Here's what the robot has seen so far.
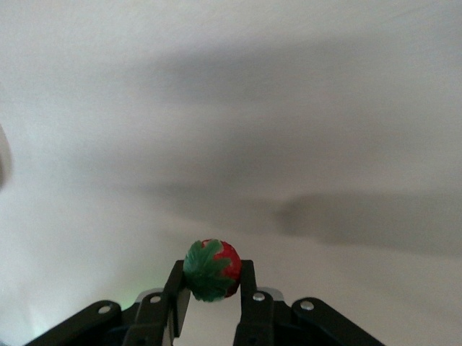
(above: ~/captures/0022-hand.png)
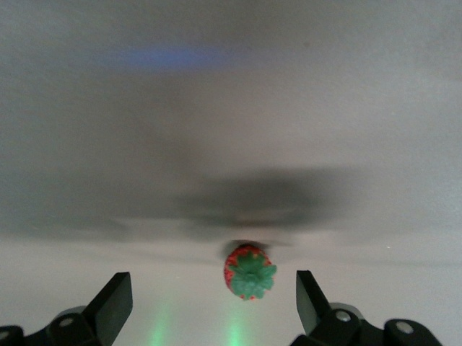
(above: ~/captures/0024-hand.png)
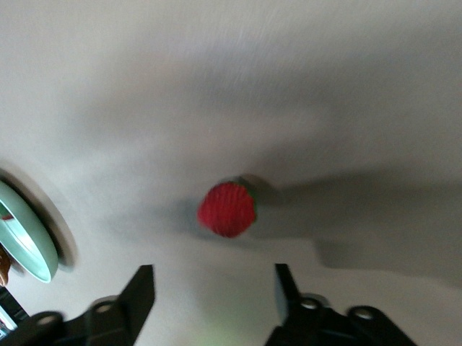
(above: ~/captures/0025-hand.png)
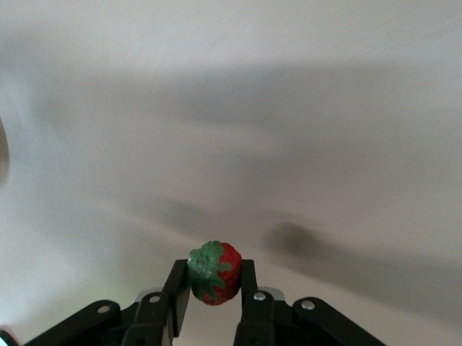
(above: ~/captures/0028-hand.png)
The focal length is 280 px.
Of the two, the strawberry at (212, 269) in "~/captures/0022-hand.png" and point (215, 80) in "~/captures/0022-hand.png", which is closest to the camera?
the strawberry at (212, 269) in "~/captures/0022-hand.png"

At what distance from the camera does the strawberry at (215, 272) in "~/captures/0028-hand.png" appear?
Estimated at 13.9 cm.

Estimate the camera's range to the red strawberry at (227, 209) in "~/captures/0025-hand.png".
Roughly 15.2 cm.

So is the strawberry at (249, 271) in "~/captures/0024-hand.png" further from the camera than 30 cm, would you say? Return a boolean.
False

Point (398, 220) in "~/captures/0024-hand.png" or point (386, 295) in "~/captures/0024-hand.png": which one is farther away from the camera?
It would be point (386, 295) in "~/captures/0024-hand.png".

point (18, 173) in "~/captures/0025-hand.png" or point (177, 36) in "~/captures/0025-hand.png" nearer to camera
Going with point (177, 36) in "~/captures/0025-hand.png".

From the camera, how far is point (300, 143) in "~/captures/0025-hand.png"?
The depth is 14.0 cm.

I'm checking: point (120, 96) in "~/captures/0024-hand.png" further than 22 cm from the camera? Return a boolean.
False

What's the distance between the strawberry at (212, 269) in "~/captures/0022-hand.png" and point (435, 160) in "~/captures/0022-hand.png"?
The distance is about 13.3 cm.

